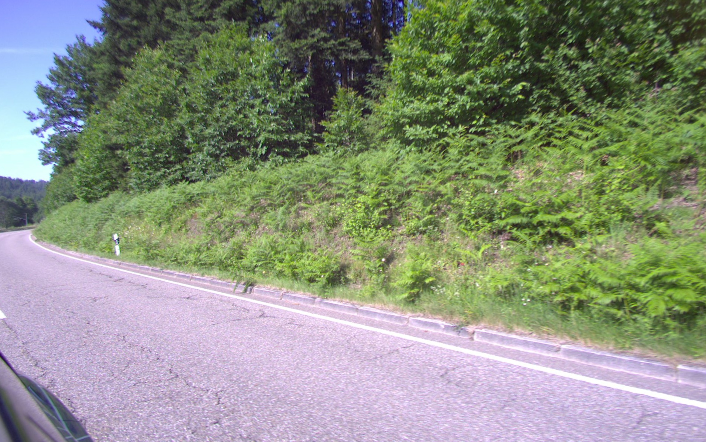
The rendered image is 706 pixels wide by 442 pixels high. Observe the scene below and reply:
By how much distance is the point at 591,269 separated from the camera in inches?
182

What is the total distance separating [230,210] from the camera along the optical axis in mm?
13385

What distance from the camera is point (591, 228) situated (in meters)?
5.51

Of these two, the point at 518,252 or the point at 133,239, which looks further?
the point at 133,239

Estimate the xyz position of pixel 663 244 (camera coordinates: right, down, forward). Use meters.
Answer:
(3.98, 0.29, 4.85)

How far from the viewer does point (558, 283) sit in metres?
4.89

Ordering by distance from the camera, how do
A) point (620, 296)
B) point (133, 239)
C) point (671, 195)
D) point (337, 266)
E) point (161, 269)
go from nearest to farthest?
1. point (620, 296)
2. point (671, 195)
3. point (337, 266)
4. point (161, 269)
5. point (133, 239)

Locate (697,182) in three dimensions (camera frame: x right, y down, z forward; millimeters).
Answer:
(5087, -547, 5590)

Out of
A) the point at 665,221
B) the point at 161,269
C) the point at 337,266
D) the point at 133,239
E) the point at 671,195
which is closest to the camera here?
the point at 665,221

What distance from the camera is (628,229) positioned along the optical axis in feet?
17.1

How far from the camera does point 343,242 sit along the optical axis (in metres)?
8.44

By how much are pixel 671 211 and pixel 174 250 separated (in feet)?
44.3

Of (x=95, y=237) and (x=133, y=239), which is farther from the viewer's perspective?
(x=95, y=237)

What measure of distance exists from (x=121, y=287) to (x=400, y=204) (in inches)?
310

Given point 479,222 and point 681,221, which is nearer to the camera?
point 681,221

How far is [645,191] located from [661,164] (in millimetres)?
1041

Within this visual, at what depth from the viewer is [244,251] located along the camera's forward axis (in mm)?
9993

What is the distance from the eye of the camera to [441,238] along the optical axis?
22.4ft

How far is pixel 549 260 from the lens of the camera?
537 centimetres

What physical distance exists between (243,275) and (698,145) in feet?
29.6

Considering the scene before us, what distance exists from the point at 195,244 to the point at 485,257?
9.85 meters

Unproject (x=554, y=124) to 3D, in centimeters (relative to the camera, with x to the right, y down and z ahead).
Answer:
(424, -197, 793)

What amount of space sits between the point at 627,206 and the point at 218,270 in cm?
955
